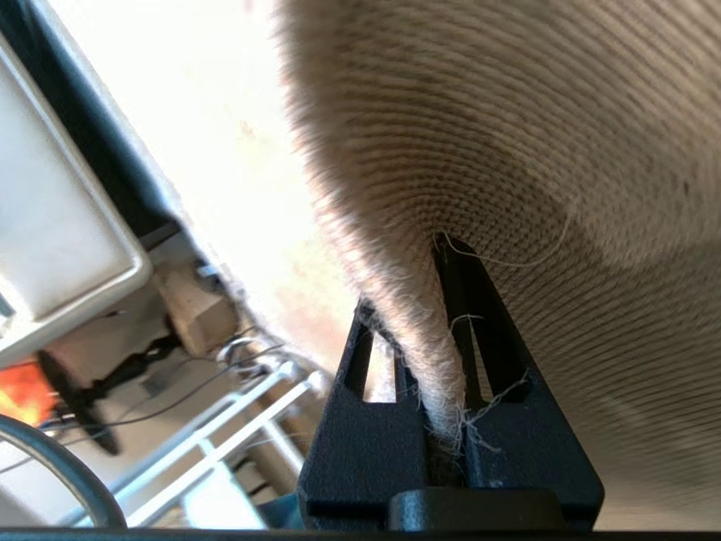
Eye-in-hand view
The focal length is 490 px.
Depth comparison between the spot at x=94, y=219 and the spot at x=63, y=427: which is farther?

The spot at x=63, y=427

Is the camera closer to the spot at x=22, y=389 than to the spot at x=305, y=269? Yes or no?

No

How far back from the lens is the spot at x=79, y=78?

~4.4 ft

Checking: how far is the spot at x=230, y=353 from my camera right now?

~4.3 ft

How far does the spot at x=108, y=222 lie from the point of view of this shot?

~4.0 ft

